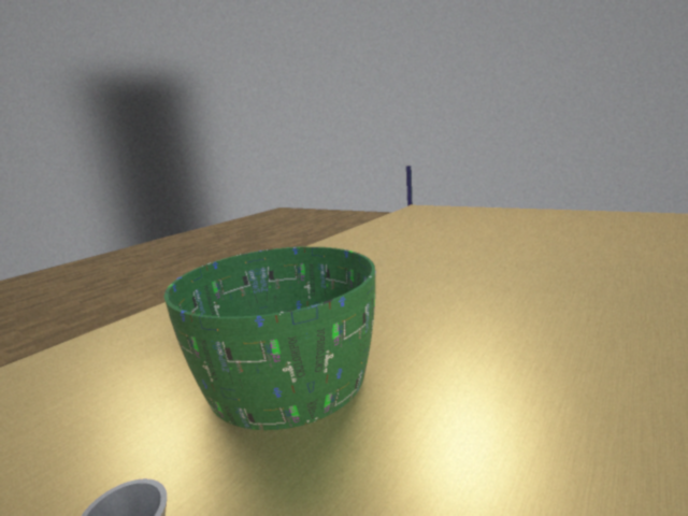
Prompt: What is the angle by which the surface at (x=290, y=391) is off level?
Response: 79 deg

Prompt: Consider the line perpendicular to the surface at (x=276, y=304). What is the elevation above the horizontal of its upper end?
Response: 11 deg

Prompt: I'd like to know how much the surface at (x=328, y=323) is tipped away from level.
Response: 86 deg

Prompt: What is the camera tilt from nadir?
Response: 73 deg

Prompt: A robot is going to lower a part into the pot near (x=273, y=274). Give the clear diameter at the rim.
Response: 229 mm

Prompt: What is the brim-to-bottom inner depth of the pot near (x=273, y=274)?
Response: 134 mm

